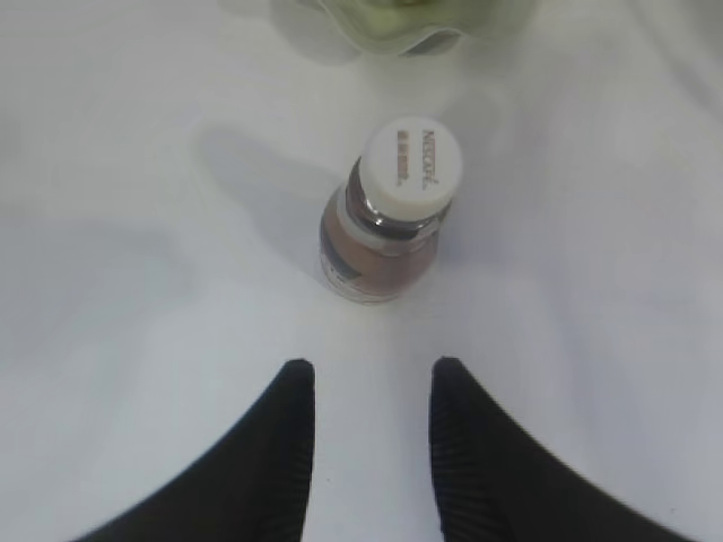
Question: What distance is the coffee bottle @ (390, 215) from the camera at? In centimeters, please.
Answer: 18.2 cm

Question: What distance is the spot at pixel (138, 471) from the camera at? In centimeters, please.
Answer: 30.1 cm

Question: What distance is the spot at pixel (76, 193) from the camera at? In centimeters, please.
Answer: 32.9 cm

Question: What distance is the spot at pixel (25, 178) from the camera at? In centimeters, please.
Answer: 32.9 cm

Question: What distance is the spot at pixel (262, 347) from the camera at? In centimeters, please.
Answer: 31.9 cm

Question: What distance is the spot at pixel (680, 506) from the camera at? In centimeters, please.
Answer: 31.7 cm

